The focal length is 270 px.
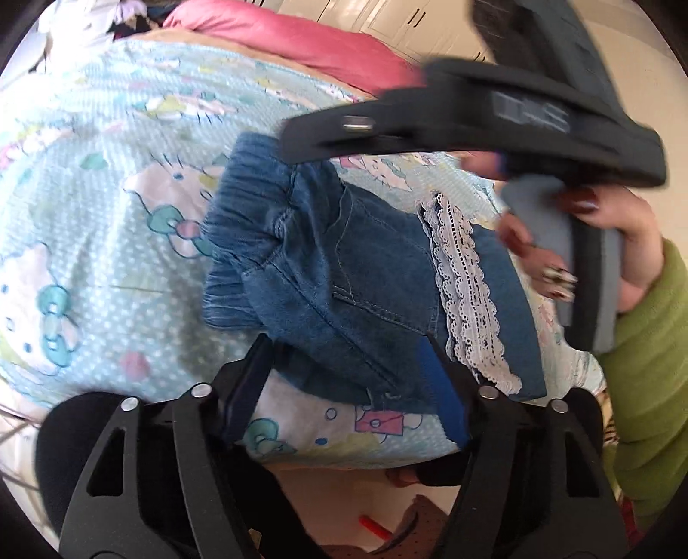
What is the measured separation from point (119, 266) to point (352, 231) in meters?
0.144

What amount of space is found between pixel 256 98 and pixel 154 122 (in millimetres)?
152

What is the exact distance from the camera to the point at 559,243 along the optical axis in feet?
0.299

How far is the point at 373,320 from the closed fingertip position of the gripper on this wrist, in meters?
0.020

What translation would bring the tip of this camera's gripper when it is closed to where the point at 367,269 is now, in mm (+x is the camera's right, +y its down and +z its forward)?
(15, -38, 30)

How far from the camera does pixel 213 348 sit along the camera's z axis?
11.6 centimetres

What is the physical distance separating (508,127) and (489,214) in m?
0.486

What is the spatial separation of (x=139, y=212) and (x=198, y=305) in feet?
0.238

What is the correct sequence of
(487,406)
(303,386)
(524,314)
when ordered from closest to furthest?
(487,406), (303,386), (524,314)

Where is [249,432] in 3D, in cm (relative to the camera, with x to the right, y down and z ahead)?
(-4.8, 8.0, 11.1)

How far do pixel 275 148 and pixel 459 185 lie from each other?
1.386ft

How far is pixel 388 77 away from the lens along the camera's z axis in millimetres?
616

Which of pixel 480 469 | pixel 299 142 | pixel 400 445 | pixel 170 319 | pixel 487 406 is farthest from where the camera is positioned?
pixel 400 445

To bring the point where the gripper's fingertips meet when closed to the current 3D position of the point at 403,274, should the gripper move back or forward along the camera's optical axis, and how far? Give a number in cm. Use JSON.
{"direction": "forward", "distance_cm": 5.6}

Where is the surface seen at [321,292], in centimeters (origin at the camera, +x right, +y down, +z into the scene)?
(-0.9, 0.8, 11.3)

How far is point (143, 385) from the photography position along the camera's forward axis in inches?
3.57

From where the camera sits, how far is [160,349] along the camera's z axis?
100 mm

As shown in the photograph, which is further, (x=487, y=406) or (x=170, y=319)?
(x=170, y=319)

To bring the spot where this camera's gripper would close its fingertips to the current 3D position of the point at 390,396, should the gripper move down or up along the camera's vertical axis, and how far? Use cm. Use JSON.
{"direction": "down", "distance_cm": 3.7}

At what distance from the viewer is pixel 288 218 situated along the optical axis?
4.54 inches

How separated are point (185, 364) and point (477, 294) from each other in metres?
0.226

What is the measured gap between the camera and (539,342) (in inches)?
10.66

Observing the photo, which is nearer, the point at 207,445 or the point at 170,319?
the point at 207,445

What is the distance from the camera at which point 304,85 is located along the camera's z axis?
1.323ft

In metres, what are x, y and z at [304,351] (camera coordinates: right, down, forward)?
(-0.018, 0.036, 0.121)

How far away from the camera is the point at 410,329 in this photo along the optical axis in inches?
6.38

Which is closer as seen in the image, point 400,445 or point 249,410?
point 249,410
